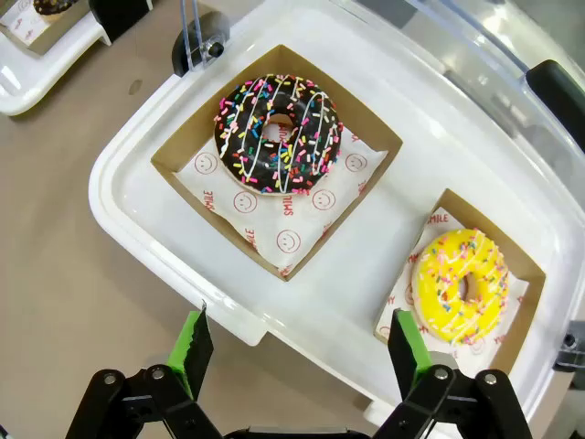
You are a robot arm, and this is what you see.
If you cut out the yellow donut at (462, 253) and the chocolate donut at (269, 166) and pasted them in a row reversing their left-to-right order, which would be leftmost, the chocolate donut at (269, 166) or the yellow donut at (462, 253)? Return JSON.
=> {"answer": "the yellow donut"}
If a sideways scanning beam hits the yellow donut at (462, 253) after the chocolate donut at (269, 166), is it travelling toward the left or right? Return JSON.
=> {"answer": "right"}
